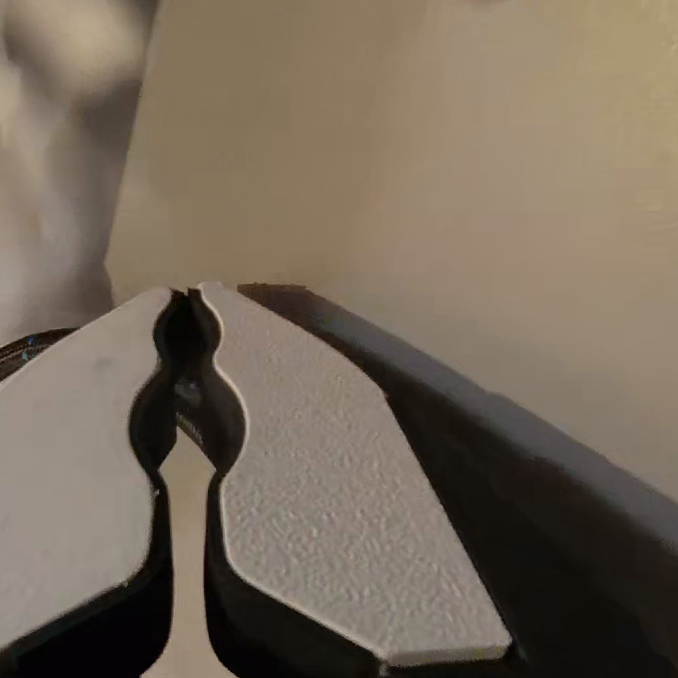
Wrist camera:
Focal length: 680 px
Estimate how far from the lens the surface at <108, 345> is. Answer in a sentence.

By my estimate, the surface at <108, 345> is 0.101 m from the camera.

What is the distance between the camera and the surface at <292, 251>? Answer in a sentence.

The camera is separated from the surface at <292, 251> by 0.134 m.

what is distance of the surface at <632, 95> to the camera
Answer in a sentence.

The camera is separated from the surface at <632, 95> by 0.094 m.

What is the depth value of the surface at <289, 616>? Answer in a sentence.

From the lens, the surface at <289, 616> is about 0.067 m away.

Which of the two, the surface at <446, 181> or the surface at <112, 199>, is further from the camera? Answer in a sentence.

Of the surface at <446, 181> and the surface at <112, 199>, the more remote from the camera is the surface at <112, 199>.

Estimate depth: the surface at <570, 507>. Answer in a sentence.

The range from the camera to the surface at <570, 507> is 0.108 m.

Find the distance between the surface at <289, 616> and the surface at <112, 199>. Answer in a sentence.

A straight line from the surface at <289, 616> to the surface at <112, 199> would be 0.133 m long.

